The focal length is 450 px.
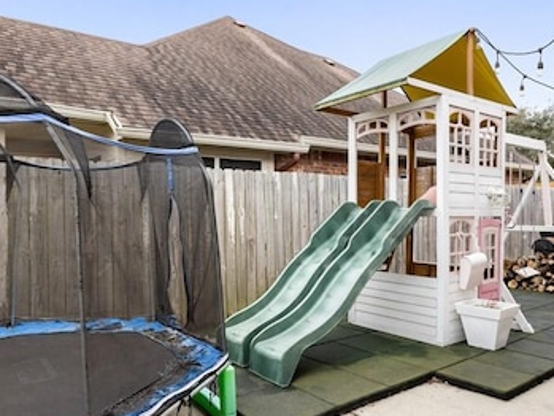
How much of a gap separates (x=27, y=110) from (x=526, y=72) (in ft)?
21.1

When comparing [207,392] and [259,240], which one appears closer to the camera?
[207,392]

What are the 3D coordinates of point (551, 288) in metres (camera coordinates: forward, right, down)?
(6.68, 3.93, 1.16)

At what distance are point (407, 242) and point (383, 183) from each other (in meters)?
1.12

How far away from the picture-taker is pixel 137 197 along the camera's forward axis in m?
2.77

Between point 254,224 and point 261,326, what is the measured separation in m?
1.59

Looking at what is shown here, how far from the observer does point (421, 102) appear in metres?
4.17

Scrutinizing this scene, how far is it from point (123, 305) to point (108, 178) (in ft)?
2.54

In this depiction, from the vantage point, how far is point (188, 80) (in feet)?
27.2

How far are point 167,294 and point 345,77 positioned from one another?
37.0 ft

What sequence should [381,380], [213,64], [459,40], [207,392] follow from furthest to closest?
[213,64] > [459,40] > [381,380] > [207,392]

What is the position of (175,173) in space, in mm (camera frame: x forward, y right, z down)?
(2828, -660, -219)

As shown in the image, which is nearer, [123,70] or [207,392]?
[207,392]

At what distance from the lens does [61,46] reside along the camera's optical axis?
24.0 ft

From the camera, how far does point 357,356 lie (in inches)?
150

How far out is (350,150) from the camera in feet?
15.9

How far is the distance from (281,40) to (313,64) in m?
1.45

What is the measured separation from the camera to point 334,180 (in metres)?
5.72

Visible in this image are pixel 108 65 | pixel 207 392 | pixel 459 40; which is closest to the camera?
pixel 207 392

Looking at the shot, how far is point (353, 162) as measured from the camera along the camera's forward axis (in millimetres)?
4856

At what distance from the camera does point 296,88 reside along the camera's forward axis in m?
10.3

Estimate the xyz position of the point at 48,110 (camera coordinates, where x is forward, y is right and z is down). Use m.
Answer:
(1.73, -0.91, -0.39)
